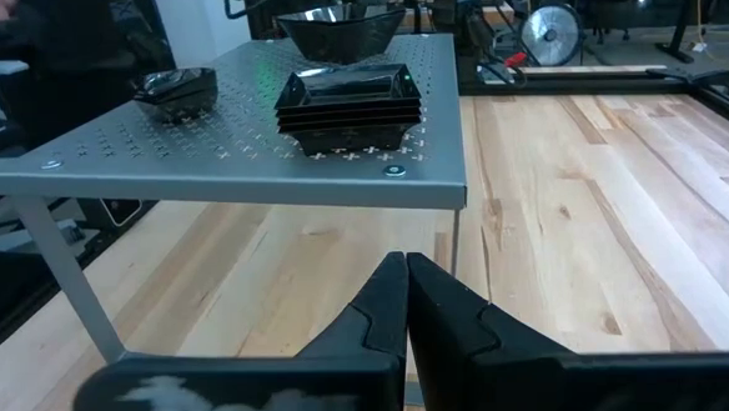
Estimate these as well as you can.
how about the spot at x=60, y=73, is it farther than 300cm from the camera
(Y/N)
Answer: N
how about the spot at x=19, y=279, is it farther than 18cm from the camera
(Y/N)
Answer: Y
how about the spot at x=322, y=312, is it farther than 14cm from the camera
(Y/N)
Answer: Y
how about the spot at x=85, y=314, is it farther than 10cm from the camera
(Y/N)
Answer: Y
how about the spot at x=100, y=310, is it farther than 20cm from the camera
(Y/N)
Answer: Y
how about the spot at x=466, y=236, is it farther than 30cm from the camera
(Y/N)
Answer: Y
